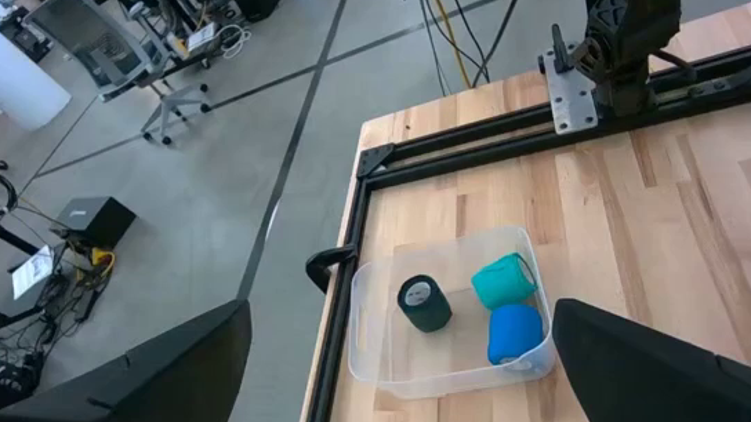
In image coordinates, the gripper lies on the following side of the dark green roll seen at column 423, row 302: left.
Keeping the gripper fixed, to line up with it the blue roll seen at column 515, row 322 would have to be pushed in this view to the left.
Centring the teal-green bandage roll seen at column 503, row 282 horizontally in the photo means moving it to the left.
